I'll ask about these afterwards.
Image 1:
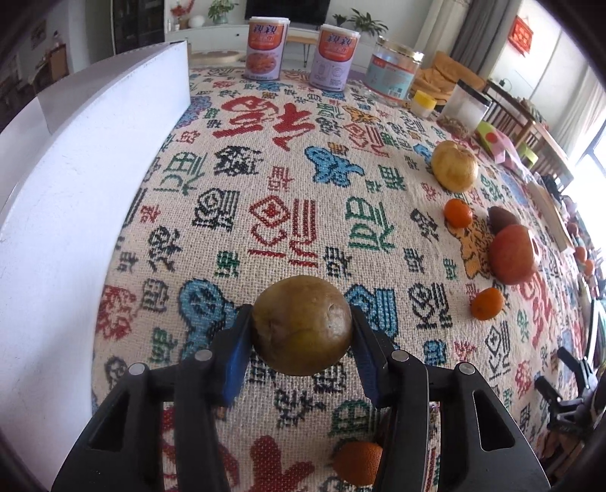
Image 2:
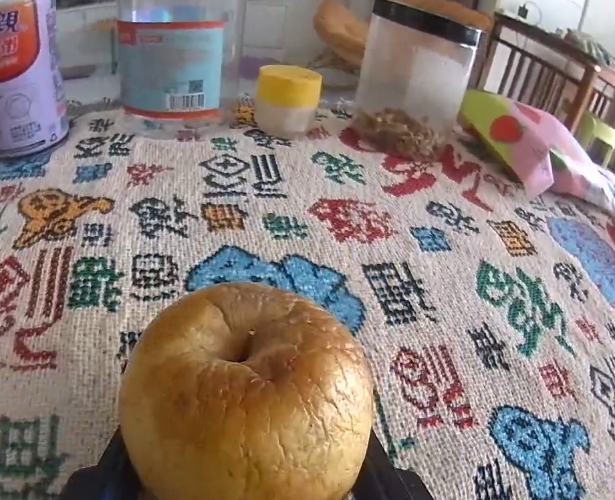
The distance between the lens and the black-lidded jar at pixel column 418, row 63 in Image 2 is 0.28 m.
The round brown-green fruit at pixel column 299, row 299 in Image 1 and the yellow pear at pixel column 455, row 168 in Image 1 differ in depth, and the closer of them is the round brown-green fruit.
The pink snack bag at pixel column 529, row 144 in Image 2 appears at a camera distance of 0.30 m.
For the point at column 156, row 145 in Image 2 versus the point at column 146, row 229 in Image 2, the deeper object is the point at column 156, row 145 in Image 2.
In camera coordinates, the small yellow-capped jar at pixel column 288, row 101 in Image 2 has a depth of 0.28 m.
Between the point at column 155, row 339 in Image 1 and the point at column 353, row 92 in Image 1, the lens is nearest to the point at column 155, row 339 in Image 1.
